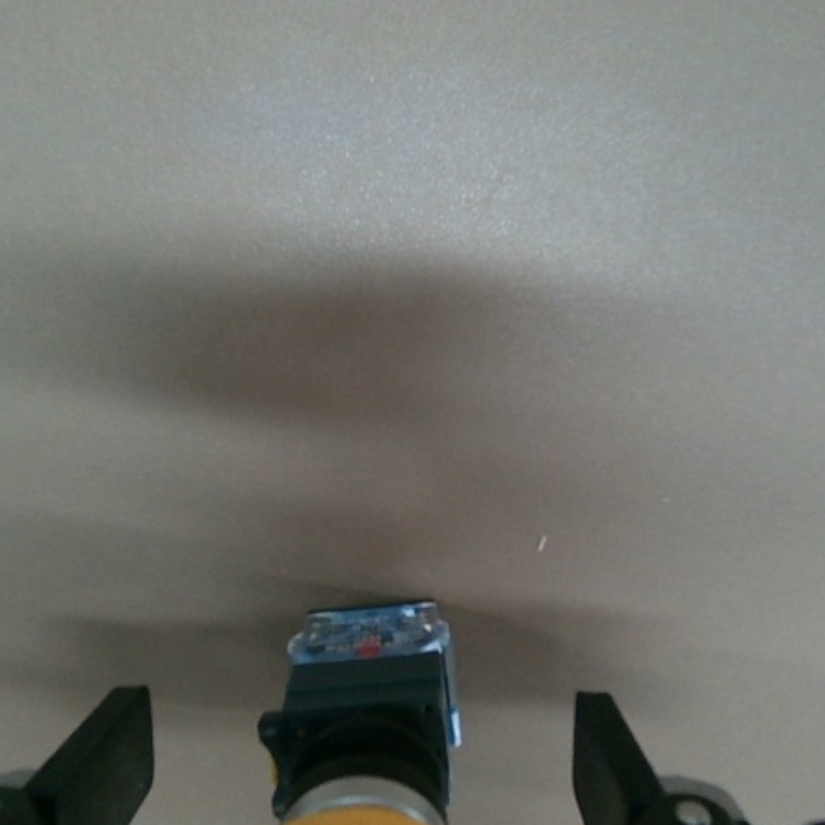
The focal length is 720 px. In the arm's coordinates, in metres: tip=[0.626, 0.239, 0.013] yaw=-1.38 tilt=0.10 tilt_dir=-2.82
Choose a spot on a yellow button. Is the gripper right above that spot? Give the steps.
Yellow button: at (363, 725)
Spot straight below the gripper: (372, 670)
Error right in the image ≈ 0.000 m
Error up in the image ≈ 0.014 m (measured parallel to the ground, though from here the point appears below the landing spot)
Image right, in the arm's axes = (cos(yaw), sin(yaw)) = (cos(-1.38), sin(-1.38)) = (0.190, -0.982)
Image up, in the arm's axes = (-sin(yaw), cos(yaw)) = (0.982, 0.190)
Move = error right × image right + error up × image up = 0.000 × (0.190, -0.982) + 0.014 × (0.982, 0.190) = (0.014, 0.003) m
Target = tip + move = (0.626, 0.239) + (0.014, 0.003) = (0.640, 0.242) m
Length of the move = √(0.014² + 0.003²) = 0.014 m
Lined up (within 0.02 m)? 0.014 < 0.02, so yes
